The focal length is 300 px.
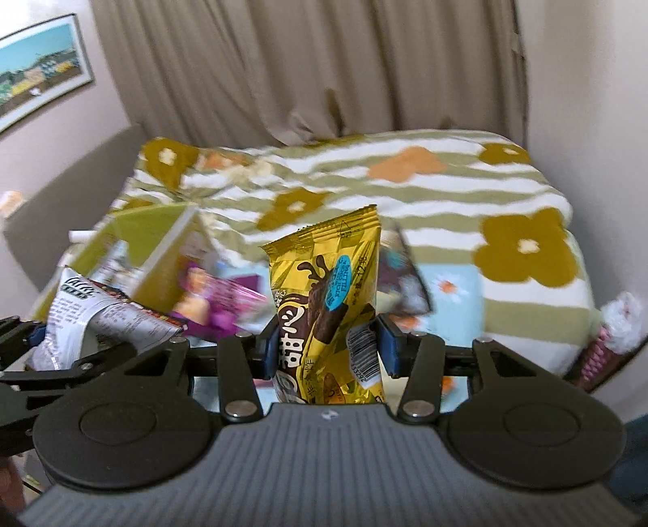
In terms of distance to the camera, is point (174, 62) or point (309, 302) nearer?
point (309, 302)

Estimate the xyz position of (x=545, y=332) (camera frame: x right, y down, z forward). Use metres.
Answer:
(0.414, 0.158, 0.449)

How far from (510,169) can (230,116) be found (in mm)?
1347

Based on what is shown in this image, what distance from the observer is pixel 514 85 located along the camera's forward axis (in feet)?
3.22

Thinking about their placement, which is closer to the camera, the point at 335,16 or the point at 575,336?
the point at 575,336

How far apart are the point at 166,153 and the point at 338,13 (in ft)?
3.22

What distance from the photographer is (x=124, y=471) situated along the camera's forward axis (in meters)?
0.03

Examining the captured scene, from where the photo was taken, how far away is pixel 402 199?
2.775 ft

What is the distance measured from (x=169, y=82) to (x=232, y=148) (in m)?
0.55

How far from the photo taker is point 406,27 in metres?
1.00

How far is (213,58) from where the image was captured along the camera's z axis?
1.21m

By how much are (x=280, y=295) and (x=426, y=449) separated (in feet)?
0.30

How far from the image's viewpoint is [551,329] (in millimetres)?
445

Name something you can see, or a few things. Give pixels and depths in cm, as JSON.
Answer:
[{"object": "flowered blanket", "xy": [466, 195], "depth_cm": 79.0}, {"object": "gold packet", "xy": [324, 292], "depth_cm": 11.7}]

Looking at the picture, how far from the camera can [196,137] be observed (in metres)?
1.54

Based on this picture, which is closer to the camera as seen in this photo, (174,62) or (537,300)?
(537,300)

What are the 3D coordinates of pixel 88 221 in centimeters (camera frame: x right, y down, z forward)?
(-115.2, -13.3, 111.6)

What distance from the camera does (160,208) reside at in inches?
18.59
